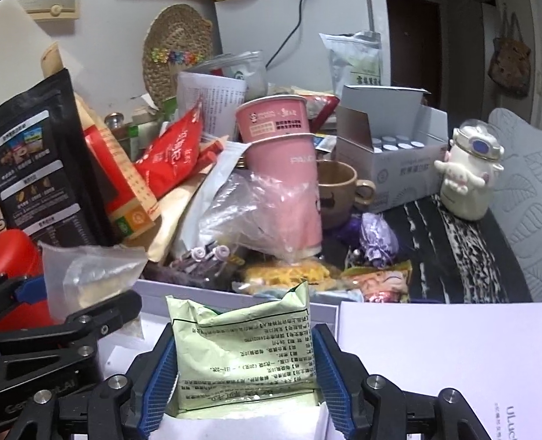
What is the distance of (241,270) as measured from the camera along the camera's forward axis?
26.3 cm

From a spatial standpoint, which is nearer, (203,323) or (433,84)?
(203,323)

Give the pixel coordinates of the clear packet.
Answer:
(90, 273)

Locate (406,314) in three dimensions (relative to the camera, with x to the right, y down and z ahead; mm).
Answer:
(106, 68, 180)

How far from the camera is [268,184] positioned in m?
0.25

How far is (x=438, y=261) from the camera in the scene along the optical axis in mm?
313

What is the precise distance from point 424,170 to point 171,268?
418 millimetres

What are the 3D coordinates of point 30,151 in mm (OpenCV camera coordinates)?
(-226, -78, 179)

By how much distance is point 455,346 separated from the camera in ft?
0.48

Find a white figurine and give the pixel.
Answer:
(468, 177)

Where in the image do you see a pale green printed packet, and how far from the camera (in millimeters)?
(244, 339), 99 millimeters

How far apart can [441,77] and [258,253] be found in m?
3.69

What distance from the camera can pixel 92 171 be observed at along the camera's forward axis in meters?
0.22

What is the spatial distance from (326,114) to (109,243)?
0.30 metres

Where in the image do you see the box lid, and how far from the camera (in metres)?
[451, 352], 0.144 metres

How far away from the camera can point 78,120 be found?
194mm

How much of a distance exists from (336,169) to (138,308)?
324 mm

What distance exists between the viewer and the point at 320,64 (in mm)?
697

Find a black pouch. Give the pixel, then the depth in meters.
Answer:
(29, 168), 0.184 meters

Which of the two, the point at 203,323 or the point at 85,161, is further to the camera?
the point at 85,161

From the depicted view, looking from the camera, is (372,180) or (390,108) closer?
(372,180)

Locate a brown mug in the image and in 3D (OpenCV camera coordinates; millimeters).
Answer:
(336, 194), at (84, -33, 337)

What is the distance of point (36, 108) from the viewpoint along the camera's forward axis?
0.557ft
